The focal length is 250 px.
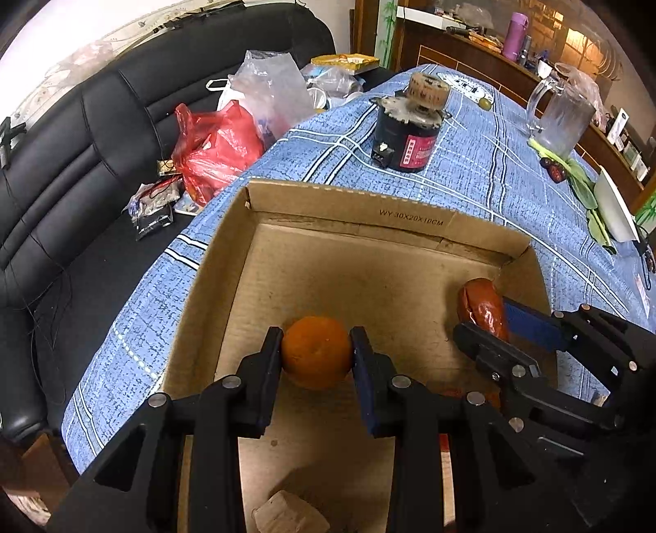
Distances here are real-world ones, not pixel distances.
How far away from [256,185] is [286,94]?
0.520 meters

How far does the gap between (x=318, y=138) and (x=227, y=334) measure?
0.185 meters

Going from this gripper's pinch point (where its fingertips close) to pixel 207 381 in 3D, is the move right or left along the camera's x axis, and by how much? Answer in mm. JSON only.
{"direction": "left", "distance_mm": 56}

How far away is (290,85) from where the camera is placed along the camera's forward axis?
1.639ft

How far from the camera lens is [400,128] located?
0.173m

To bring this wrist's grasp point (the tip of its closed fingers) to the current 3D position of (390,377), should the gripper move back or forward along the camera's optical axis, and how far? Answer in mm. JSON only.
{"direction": "back", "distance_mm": 50}

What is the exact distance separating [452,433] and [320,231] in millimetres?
137

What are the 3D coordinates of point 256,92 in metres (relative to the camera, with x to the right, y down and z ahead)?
(-0.140, -0.415, 0.478)

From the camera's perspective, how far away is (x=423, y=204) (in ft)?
0.439

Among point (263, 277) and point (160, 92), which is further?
point (160, 92)

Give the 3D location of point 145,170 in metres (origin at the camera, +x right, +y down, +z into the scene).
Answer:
(-0.543, -0.313, 0.628)

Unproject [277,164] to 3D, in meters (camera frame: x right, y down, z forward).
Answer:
(-0.031, -0.085, 0.192)

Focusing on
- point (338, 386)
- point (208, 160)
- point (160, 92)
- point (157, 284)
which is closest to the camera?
point (338, 386)

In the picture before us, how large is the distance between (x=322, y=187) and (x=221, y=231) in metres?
0.059

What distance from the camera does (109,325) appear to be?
0.476m

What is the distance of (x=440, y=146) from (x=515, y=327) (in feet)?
0.675

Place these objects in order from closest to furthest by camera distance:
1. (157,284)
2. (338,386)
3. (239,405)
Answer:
(239,405) < (338,386) < (157,284)

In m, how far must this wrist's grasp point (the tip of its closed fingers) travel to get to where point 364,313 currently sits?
0.031

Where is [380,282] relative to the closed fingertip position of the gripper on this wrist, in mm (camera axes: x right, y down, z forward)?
(40, -26, 20)

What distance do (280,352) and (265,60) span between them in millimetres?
649

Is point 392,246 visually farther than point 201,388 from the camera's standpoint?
Yes

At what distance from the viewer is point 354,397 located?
0.387 ft

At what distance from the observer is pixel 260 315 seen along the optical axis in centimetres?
13.7

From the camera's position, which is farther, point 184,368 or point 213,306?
point 213,306

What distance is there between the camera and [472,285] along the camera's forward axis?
118mm

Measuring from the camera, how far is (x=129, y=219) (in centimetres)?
61.5

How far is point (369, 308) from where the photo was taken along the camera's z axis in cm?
14.3
